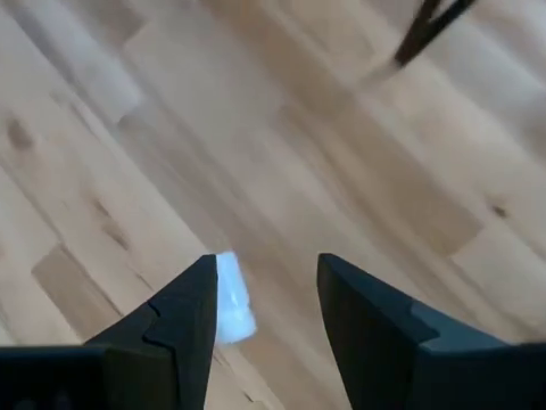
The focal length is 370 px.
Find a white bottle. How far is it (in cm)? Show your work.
Position in the image: (234, 320)
Opposite edges: (236, 256), (236, 342)
Span in the image = 342 - 256 = 86 px
True span ≈ 6.4 cm
Depth = focal length * true span / span in the image = 370 * 6.4 / 86 = 27.5 cm
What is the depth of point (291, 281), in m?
0.284
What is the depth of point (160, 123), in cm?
31.0
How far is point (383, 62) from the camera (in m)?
0.286
